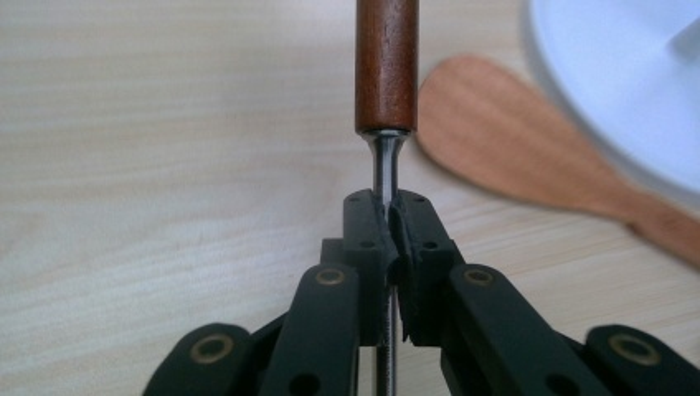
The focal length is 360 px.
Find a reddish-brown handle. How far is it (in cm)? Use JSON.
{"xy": [387, 17], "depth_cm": 9.6}
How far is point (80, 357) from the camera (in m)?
0.129
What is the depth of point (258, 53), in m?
0.184
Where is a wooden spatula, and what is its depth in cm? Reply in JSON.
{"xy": [497, 134], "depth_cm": 18.4}
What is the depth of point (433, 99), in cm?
18.3
